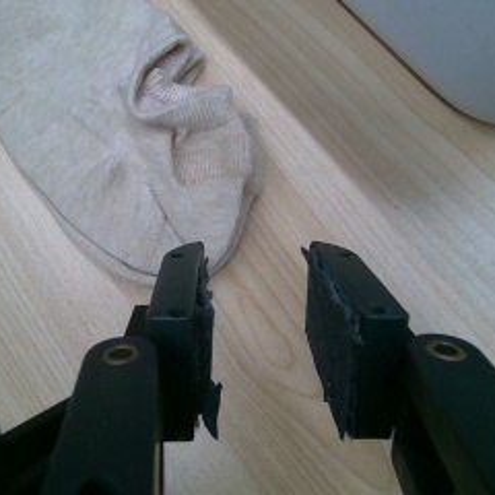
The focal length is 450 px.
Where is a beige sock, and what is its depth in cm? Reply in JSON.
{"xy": [128, 139], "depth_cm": 17.3}
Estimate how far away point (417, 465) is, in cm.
6.7
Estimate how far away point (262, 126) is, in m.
0.176
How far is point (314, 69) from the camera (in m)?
0.177
